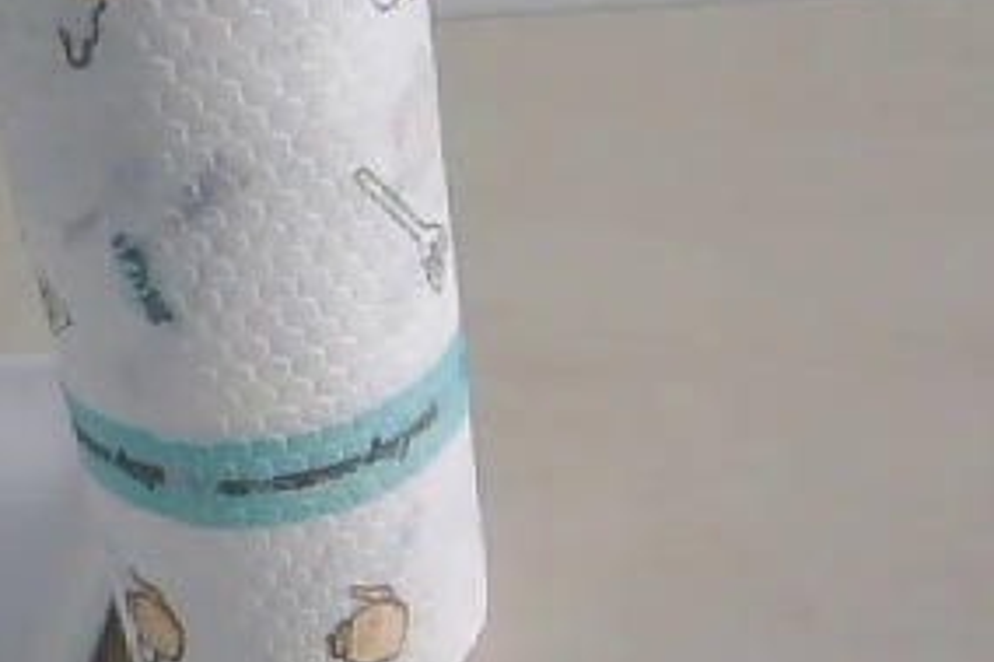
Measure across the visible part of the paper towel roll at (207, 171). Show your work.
Physical size ≈ 7.5 cm
Edges: (16, 191), (437, 148)
Apparent size = √((437 - 16)² + (191 - 148)²) = 423 px
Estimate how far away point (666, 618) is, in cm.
38.5
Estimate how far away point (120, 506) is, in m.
0.343
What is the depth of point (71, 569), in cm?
41.4
